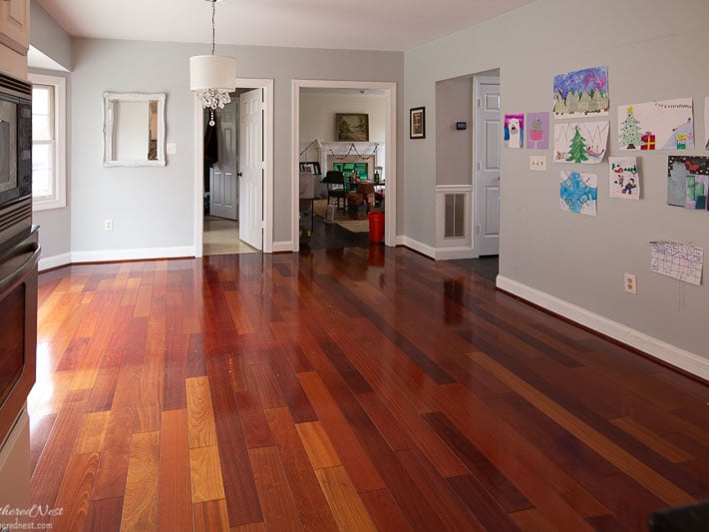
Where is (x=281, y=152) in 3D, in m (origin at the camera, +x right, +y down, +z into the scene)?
(-0.88, -1.37, 7.53)

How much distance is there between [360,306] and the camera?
5099mm

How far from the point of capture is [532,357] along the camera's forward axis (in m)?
3.89

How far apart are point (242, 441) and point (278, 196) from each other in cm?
516

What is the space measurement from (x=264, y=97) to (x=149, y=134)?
1.40m

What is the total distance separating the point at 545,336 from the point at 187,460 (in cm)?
271

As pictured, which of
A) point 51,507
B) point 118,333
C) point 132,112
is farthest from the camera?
point 132,112

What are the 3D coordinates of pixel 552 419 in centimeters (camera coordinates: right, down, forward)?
(94, 73, 299)

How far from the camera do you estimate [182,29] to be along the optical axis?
6.28 metres

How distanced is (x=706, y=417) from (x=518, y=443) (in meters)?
1.02

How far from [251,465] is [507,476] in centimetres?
101

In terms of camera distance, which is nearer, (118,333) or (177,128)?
(118,333)

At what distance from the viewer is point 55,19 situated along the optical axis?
19.2 ft

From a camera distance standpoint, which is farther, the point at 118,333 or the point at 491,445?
the point at 118,333

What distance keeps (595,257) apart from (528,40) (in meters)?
1.97

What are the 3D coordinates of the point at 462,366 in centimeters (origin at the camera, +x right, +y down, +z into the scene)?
(64, 60, 371)

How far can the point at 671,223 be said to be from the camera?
12.5ft

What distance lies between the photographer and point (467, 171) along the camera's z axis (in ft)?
23.8

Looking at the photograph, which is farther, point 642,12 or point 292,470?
point 642,12

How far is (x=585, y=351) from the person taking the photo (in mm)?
4033

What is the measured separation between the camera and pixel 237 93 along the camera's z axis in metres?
9.88

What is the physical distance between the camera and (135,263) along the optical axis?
705cm

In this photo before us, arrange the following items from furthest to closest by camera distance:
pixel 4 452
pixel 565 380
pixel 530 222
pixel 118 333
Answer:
1. pixel 530 222
2. pixel 118 333
3. pixel 565 380
4. pixel 4 452
